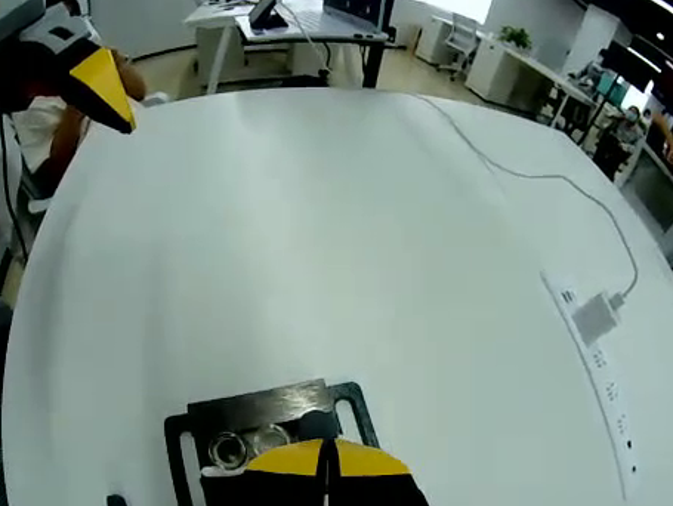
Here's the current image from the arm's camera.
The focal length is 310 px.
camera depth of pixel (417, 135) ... 0.456 meters
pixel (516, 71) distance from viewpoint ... 2.663 meters
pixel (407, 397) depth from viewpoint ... 0.206 meters
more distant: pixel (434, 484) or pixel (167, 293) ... pixel (167, 293)
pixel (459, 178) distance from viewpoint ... 0.399 meters
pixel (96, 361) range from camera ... 0.179 meters
